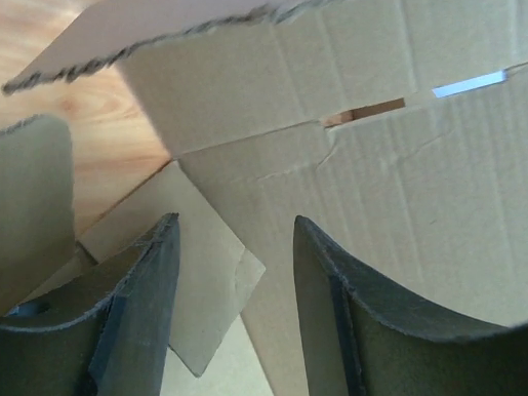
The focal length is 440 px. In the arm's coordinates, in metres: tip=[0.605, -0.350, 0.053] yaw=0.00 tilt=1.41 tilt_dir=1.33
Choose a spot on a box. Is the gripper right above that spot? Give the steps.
Box: at (485, 188)
Spot straight below the gripper: (166, 234)
Gap right in the image ~ 0.042 m
Gap up in the image ~ 0.012 m
Image right, in the arm's axes = (cos(yaw), sin(yaw)) = (cos(0.00), sin(0.00)) = (1.000, 0.000)
Image up, in the arm's axes = (-sin(yaw), cos(yaw)) = (0.000, 1.000)
Move = gap right * image right + gap up * image up = 0.042 * (1.000, 0.000) + 0.012 * (0.000, 1.000) = (0.042, 0.012) m
Goal = tip + move = (0.605, -0.350) + (0.042, 0.012) = (0.647, -0.338) m
Distance to move = sqrt(0.042**2 + 0.012**2) = 0.044 m
Lined up (within 0.02 m)? 0.044 >= 0.02, so no
